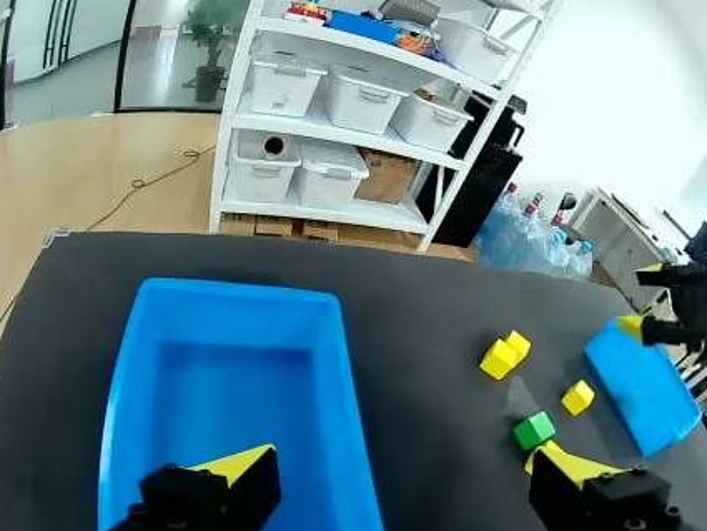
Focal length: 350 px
Which is the closer of the two, pixel (544, 190) or pixel (501, 282)?
Answer: Pretty sure it's pixel (501, 282).
Pixel (192, 192) or pixel (509, 461), farther from camera?
Answer: Pixel (192, 192) is farther.
What's the depth of pixel (666, 138) in this frame? A rough figure will do.
Answer: I'd estimate 2.0 m.
Say the depth of pixel (265, 97). A rough figure will do.
Answer: Its depth is about 1.3 m.
How far is pixel (192, 192) from pixel (501, 282)? A rough figure will do.
Answer: 1.7 m or so.
Work out how far pixel (285, 207) is from the camera's viewpoint. A rough figure will do.
Answer: Depth: 1.6 m.
